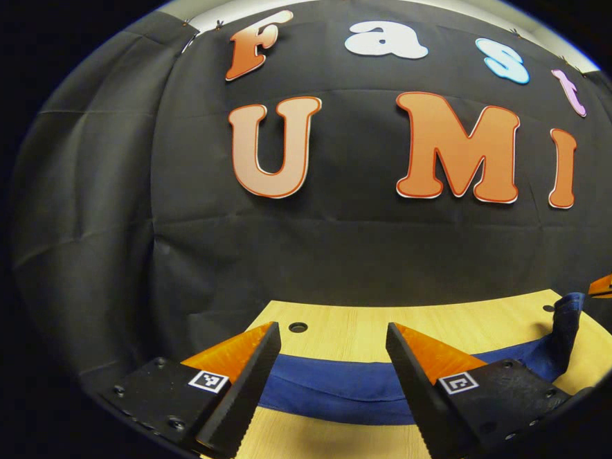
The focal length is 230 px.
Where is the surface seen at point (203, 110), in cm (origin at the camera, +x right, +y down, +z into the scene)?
(-34.5, -43.0, 56.4)

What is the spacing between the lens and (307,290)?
71.0cm

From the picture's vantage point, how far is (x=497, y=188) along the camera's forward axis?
412mm

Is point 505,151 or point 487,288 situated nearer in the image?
point 505,151

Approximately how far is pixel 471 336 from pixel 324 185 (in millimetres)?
640

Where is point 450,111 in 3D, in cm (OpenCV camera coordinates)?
(34.3, -34.0, 38.9)

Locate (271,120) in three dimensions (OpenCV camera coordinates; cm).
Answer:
(-10.9, -35.0, 55.6)

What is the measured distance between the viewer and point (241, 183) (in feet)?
2.067

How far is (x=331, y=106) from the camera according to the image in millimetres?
491

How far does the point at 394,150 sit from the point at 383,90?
0.192 metres

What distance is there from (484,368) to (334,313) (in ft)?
2.175

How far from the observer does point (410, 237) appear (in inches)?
21.71

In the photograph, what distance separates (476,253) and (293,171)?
23.15 inches

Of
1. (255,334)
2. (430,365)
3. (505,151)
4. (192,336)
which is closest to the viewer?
(430,365)

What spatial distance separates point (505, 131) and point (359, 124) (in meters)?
0.406

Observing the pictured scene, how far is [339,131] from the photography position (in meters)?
0.508

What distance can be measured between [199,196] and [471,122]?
2.655ft

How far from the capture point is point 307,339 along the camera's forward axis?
544 mm

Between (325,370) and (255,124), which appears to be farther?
(255,124)

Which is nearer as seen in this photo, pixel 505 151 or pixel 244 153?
pixel 505 151

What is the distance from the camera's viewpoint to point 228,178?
0.628m

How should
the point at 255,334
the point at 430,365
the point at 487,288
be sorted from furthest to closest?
1. the point at 487,288
2. the point at 255,334
3. the point at 430,365

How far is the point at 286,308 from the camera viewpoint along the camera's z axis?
2.363ft
